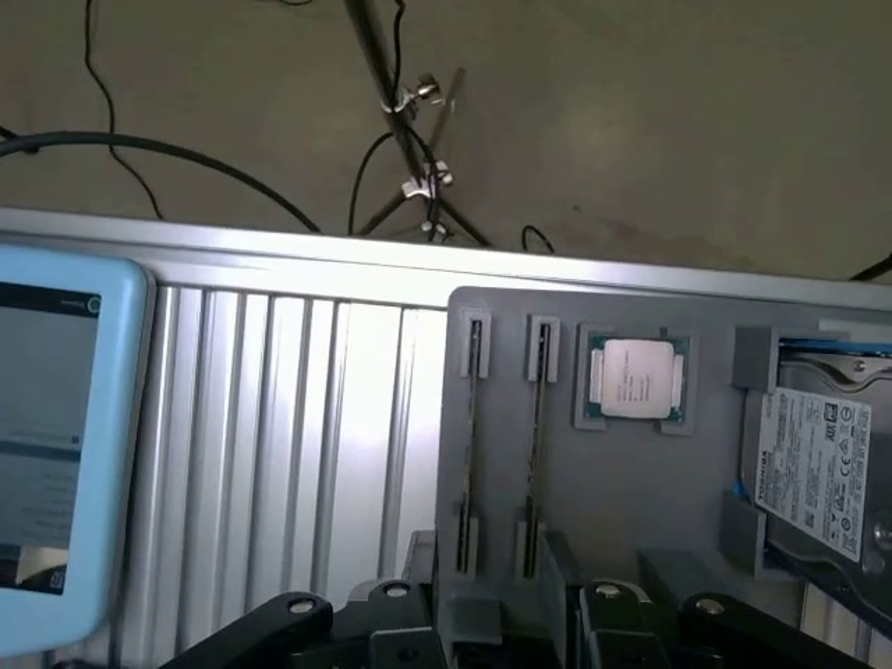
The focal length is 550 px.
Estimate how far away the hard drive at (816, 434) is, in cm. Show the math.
Physical size ≈ 10.5 cm
Edge pixels: (816, 343), (816, 583)
Size in the image = 583 - 343 = 240 px
Depth = focal length * physical size / size in the image = 550 * 10.5 / 240 = 24.1 cm
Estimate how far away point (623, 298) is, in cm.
30.7
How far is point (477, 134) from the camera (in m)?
1.176
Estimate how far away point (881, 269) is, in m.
0.768
